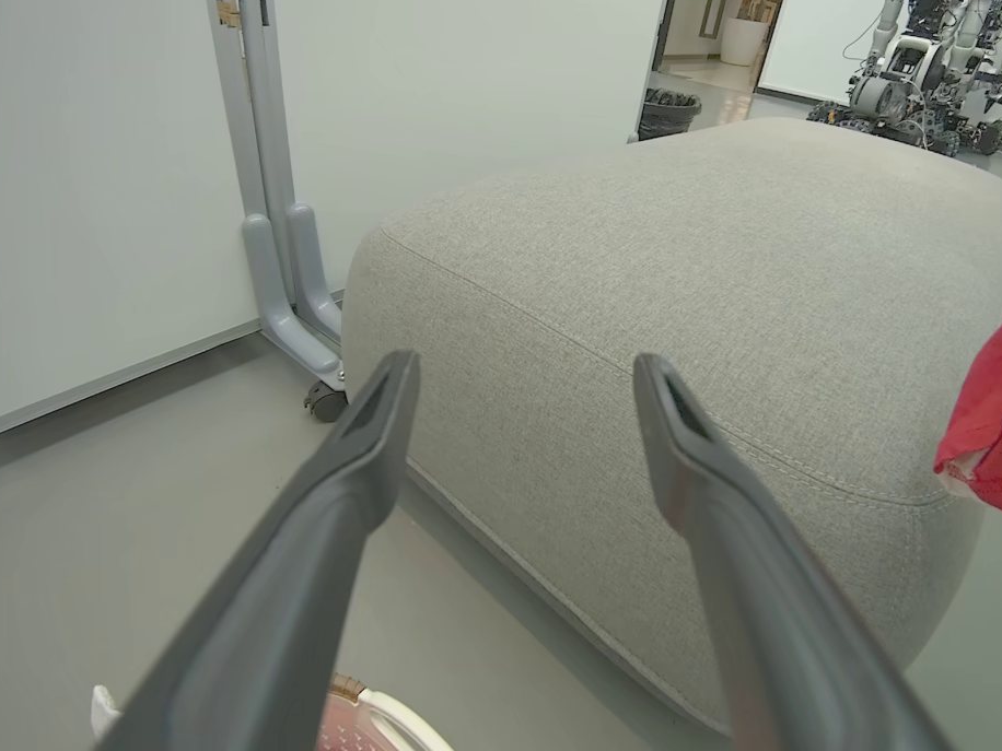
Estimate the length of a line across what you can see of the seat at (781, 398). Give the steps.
Physical span ~ 48.9 cm
Edge pixels: (531, 169), (966, 566)
Span in pixels = sqrt((966 - 531)**2 + (566 - 169)**2) = 589 px
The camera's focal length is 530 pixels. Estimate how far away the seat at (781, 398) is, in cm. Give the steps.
Depth = focal length * physical span / span in pixels = 530 * 48.9 / 589 = 44.0 cm
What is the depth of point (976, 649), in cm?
54.6
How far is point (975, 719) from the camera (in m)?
0.484
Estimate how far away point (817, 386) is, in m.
0.331
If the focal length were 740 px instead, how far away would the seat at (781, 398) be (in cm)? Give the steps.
Depth = focal length * physical span / span in pixels = 740 * 48.9 / 589 = 61.4 cm
